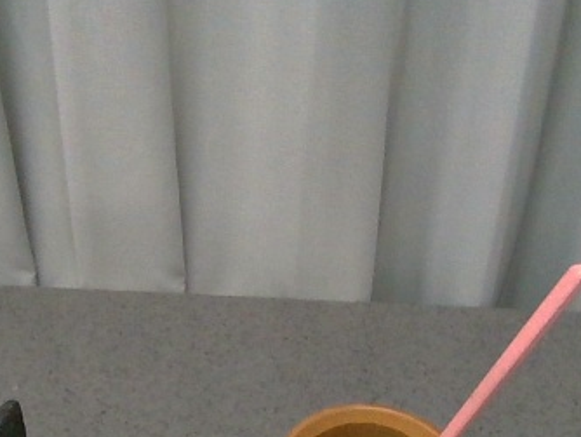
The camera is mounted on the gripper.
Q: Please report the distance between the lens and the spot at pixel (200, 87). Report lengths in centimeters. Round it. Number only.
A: 57
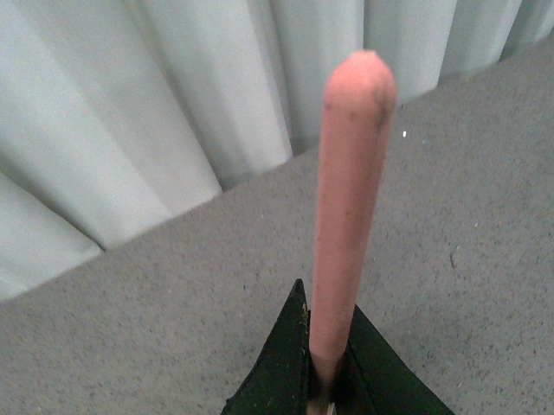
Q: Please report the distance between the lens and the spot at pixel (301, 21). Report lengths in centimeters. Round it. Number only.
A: 38
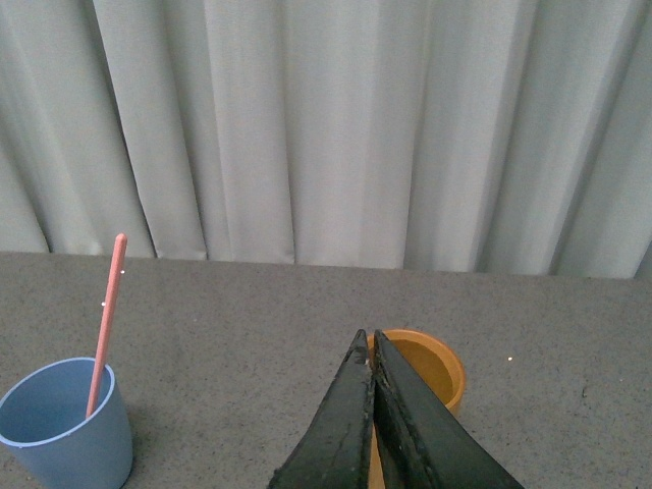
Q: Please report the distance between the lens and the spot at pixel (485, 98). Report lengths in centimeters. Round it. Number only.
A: 50
